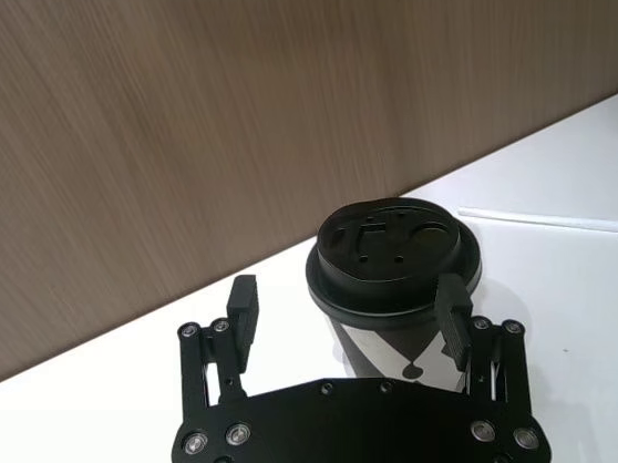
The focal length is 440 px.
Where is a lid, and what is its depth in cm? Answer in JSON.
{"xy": [378, 258], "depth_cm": 19.2}
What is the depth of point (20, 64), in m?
0.27
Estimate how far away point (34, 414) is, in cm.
30.3
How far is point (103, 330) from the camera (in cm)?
36.9
